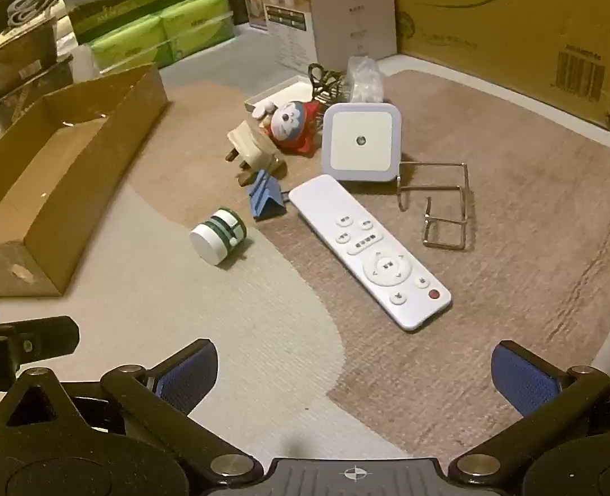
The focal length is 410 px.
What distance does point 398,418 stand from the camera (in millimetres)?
204

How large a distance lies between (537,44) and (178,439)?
0.467m

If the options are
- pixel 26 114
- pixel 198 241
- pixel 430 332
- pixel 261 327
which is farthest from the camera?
pixel 26 114

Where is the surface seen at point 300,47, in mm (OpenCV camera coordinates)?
(-11, -256, 498)

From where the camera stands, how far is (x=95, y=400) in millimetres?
80

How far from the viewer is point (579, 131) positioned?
1.156ft

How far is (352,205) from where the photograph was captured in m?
0.303

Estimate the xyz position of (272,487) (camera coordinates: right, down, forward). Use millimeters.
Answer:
(-6, 34, 53)

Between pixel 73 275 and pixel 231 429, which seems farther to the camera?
pixel 73 275

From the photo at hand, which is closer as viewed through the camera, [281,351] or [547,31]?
[281,351]

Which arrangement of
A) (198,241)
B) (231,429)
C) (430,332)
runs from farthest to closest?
(198,241) > (430,332) > (231,429)

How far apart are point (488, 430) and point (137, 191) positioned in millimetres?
370

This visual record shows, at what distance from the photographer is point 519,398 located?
10.0cm

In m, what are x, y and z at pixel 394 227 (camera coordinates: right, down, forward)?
(0.066, -0.015, 0.305)

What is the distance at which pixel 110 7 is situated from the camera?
0.594 metres

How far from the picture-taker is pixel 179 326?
275 mm

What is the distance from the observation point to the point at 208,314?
278 mm

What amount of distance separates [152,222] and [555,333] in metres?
0.328

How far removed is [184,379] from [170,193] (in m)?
0.308

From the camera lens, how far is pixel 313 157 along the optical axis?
38.3 centimetres

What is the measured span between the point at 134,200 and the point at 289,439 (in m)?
0.282

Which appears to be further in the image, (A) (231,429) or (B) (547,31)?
(B) (547,31)

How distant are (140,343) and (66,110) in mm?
459
